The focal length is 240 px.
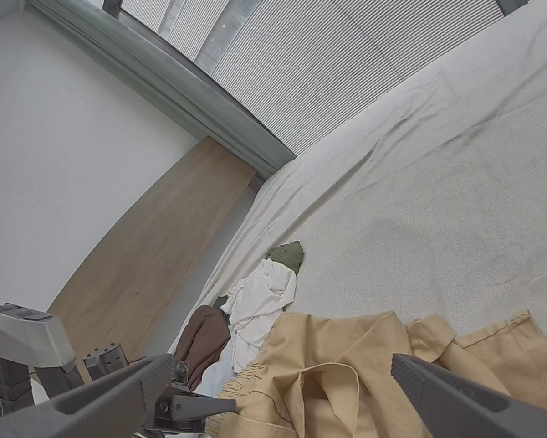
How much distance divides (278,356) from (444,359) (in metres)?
0.196

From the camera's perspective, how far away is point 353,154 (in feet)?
2.303

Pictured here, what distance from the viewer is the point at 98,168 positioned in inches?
39.65

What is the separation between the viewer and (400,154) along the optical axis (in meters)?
0.483

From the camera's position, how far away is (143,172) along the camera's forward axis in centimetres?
115.1

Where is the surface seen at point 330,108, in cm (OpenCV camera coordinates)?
(29.5, -58.4, 117.1)

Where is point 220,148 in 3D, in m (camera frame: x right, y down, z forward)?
(-0.329, -0.441, 1.434)

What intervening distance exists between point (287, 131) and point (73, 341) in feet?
4.731

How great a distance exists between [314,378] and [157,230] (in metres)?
0.990

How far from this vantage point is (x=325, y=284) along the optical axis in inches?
15.94

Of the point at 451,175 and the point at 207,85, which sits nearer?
the point at 451,175

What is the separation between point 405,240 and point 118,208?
3.768 ft

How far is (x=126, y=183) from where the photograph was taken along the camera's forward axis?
1069mm

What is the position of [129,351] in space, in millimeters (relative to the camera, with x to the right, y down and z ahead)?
(-560, 494, 739)

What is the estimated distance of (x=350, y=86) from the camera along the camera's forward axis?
3.474ft

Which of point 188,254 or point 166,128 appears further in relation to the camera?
point 166,128

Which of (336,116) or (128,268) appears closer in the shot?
(128,268)

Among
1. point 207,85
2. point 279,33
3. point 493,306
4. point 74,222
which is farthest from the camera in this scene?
point 207,85

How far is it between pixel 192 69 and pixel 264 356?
1.517m

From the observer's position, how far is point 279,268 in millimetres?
502

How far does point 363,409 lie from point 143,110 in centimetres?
168.3

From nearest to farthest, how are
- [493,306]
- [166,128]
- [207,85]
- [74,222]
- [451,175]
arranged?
[493,306], [451,175], [74,222], [207,85], [166,128]

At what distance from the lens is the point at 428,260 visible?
0.870 feet
